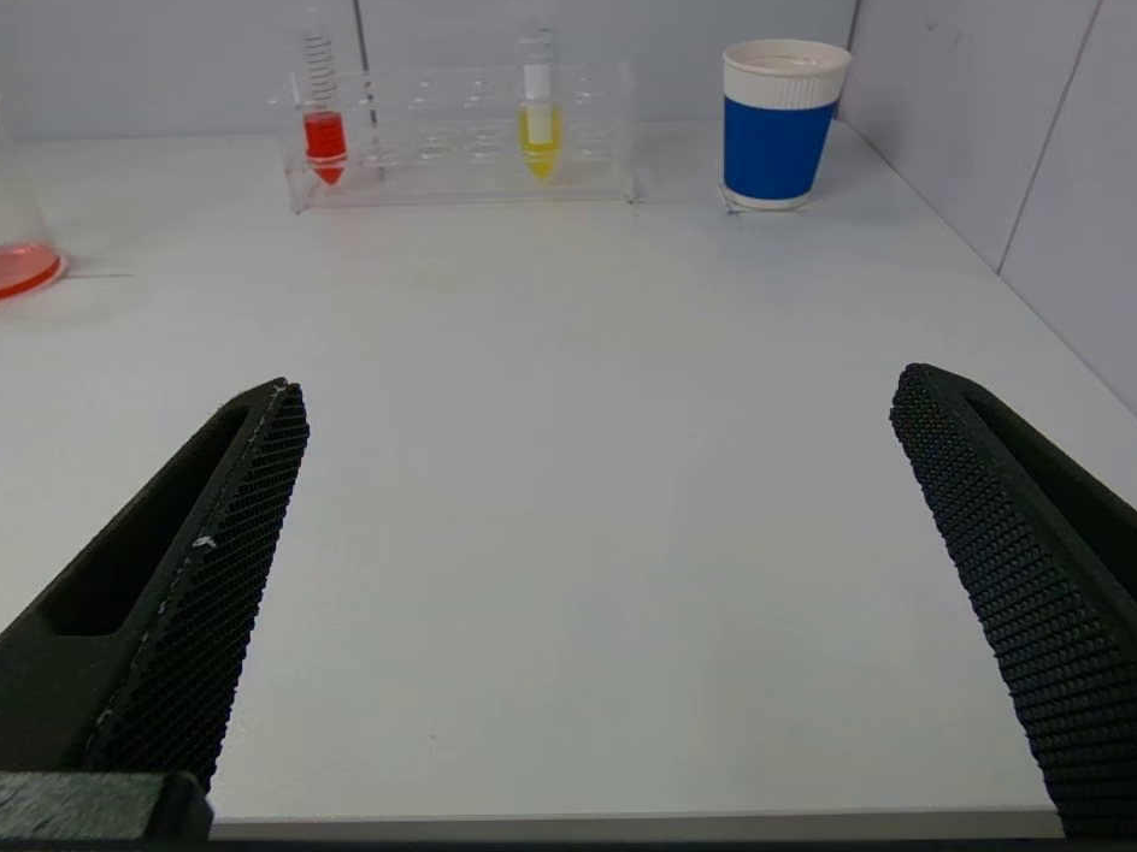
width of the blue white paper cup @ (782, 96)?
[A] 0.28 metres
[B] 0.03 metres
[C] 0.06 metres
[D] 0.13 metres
[C] 0.06 metres
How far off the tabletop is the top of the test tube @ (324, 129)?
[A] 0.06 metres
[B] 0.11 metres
[B] 0.11 metres
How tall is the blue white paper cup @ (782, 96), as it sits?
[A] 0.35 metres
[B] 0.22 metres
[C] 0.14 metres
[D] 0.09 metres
[D] 0.09 metres
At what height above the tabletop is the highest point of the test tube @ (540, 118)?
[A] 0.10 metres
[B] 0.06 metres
[A] 0.10 metres
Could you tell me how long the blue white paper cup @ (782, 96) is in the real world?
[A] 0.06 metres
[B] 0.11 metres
[B] 0.11 metres
